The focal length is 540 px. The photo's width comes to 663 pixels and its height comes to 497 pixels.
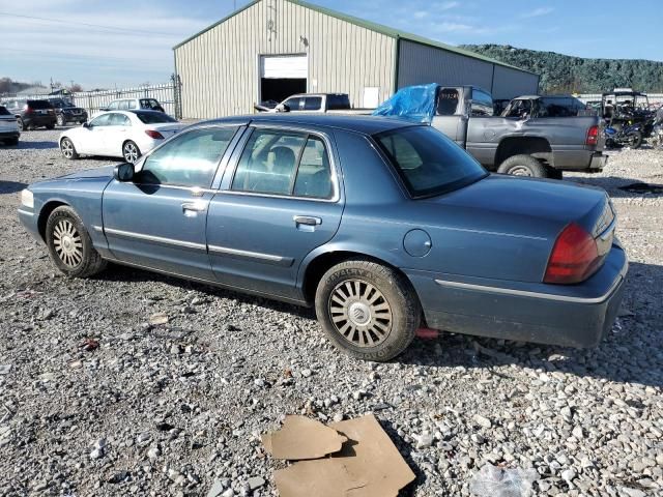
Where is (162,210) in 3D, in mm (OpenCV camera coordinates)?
(-1345, -300, 4309)

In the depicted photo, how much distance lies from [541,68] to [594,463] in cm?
7789

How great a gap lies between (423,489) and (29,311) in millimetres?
3540

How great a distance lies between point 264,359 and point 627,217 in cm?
672

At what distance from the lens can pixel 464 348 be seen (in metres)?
3.84

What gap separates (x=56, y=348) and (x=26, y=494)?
1.54 metres

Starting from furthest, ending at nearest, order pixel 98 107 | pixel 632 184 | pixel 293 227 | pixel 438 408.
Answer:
pixel 98 107 → pixel 632 184 → pixel 293 227 → pixel 438 408

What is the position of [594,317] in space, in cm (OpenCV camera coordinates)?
(145, 38, 299)

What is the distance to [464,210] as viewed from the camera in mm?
3260

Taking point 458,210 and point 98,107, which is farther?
point 98,107

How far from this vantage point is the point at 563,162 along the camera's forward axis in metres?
9.16

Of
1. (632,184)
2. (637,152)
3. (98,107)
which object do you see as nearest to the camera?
(632,184)

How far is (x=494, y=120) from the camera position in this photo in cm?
965

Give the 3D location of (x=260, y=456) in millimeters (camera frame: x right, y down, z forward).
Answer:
(-353, 1035, 2703)

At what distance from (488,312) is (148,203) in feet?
9.15

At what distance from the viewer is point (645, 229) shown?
736 centimetres

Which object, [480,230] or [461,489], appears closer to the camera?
[461,489]

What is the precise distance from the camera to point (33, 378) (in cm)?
341

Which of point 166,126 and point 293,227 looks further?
point 166,126

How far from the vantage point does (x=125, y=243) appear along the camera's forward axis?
4.65 meters

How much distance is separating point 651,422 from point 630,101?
22067mm

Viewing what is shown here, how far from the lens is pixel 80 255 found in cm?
504

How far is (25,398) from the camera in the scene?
319 centimetres
